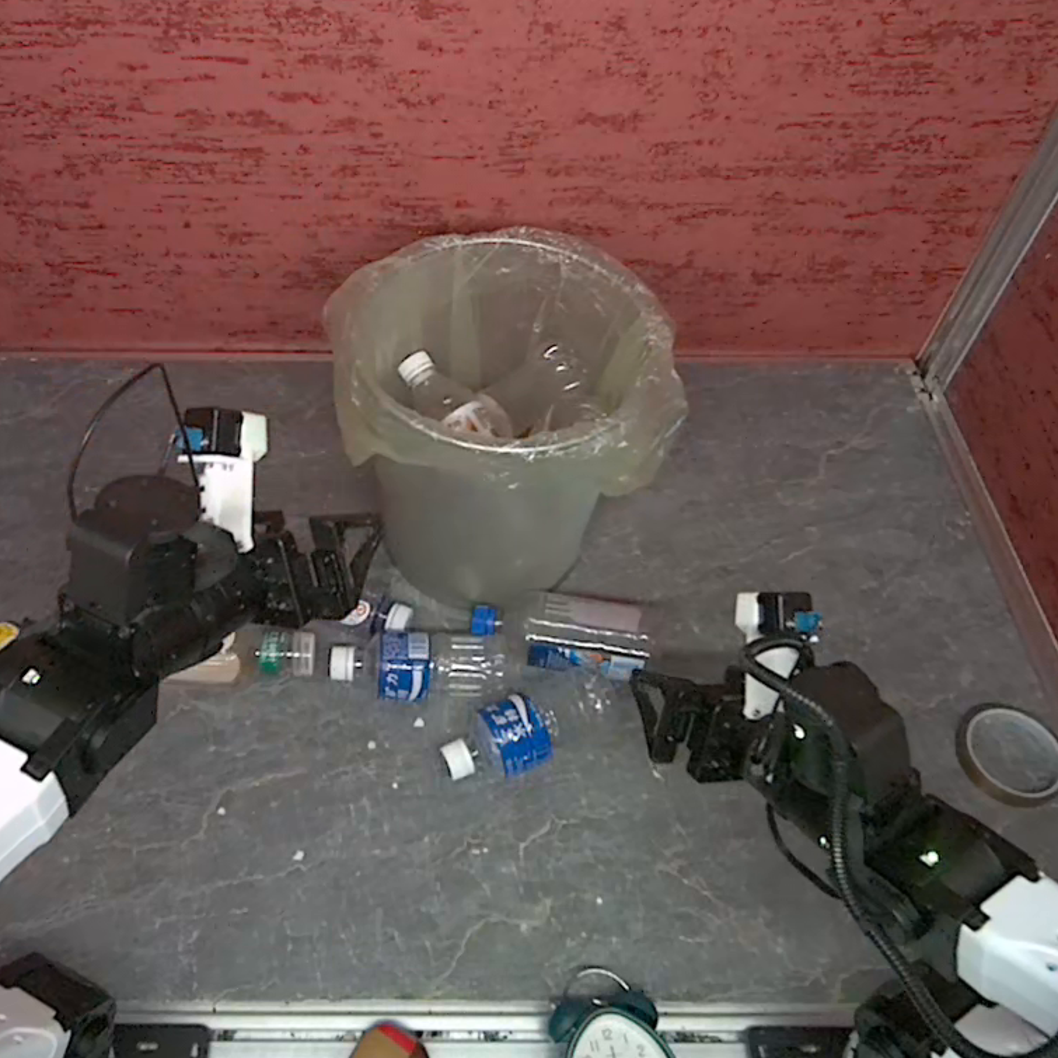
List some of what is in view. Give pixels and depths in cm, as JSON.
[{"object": "red cap clear bottle", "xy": [551, 386], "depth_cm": 96.5}, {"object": "grey mesh waste bin", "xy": [496, 390], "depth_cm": 103.0}, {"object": "clear plastic bin liner", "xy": [498, 338], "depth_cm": 101.4}]
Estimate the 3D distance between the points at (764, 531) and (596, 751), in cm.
32.6
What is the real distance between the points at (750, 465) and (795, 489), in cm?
5.4
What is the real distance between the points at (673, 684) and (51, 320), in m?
0.87
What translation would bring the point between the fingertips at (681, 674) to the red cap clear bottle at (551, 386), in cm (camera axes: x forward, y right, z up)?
13.0, -8.9, 24.7
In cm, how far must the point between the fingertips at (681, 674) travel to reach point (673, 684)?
10.2
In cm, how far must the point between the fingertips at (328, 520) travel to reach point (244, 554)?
10.8
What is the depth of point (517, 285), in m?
0.97
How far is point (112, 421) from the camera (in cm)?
118.9
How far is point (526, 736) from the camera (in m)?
0.88
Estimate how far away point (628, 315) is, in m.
0.90
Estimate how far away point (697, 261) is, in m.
1.15
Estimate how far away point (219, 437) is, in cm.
64.2
